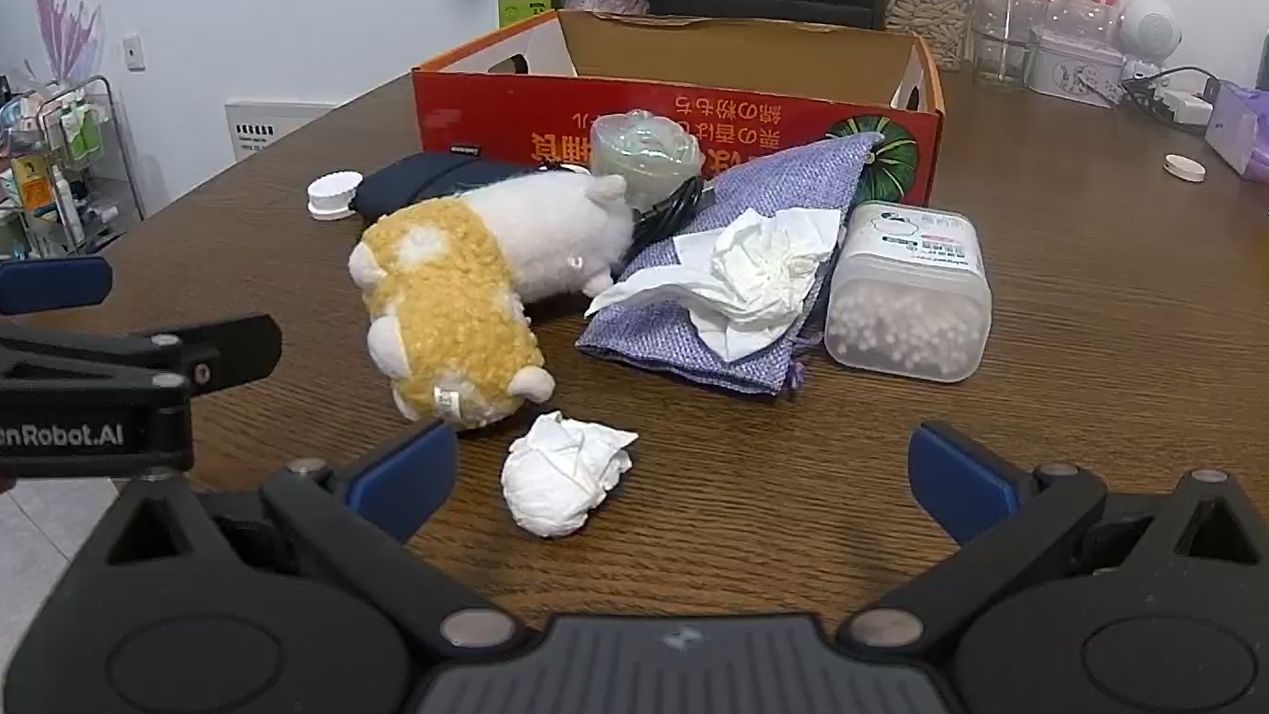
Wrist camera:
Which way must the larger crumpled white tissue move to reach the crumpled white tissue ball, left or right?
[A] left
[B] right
[A] left
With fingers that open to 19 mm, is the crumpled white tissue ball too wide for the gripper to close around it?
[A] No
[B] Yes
[B] Yes
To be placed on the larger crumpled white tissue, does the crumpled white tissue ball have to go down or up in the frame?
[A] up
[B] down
[A] up
